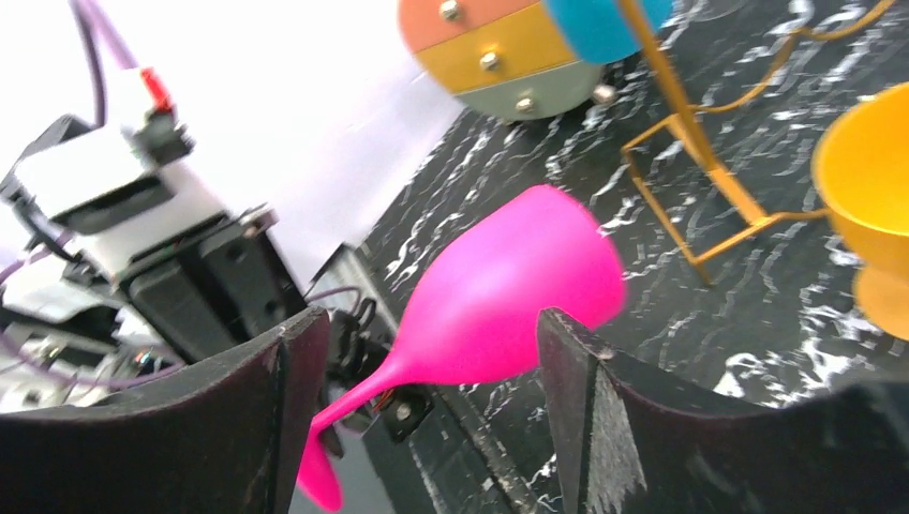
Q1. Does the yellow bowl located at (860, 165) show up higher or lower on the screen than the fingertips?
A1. In the picture, the yellow bowl located at (860, 165) appears higher than the fingertips.

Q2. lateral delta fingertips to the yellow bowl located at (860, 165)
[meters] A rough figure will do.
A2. Close to 0.22 m to the right.

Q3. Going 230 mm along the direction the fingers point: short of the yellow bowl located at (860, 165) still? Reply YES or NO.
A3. NO.

